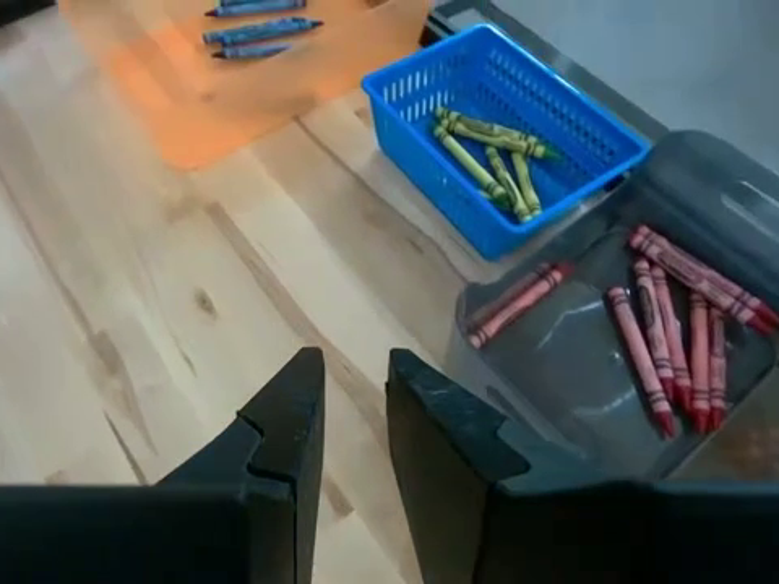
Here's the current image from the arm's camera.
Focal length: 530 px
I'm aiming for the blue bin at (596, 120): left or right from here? right
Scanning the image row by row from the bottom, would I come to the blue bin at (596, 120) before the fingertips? no
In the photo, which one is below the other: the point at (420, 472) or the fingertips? the point at (420, 472)
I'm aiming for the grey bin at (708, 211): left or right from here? right
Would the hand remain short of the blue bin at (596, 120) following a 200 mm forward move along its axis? yes
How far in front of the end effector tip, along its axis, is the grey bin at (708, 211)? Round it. 0.20 m
